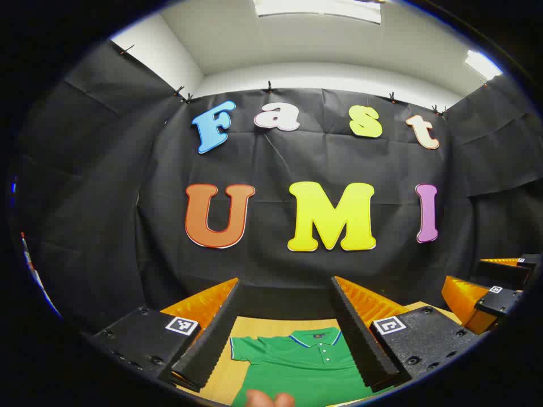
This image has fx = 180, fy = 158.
Of the two, the light wooden table at column 253, row 328 and the spot at pixel column 414, row 204, the farther is the spot at pixel column 414, row 204.
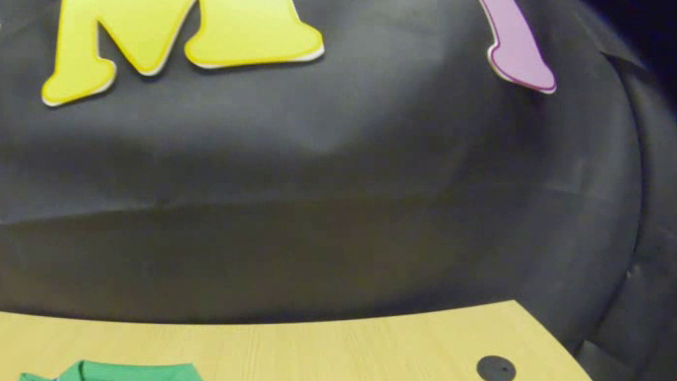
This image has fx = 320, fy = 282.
Of the two, the collar at column 124, row 380 and the spot at pixel column 82, row 290, the farther is the spot at pixel column 82, row 290.
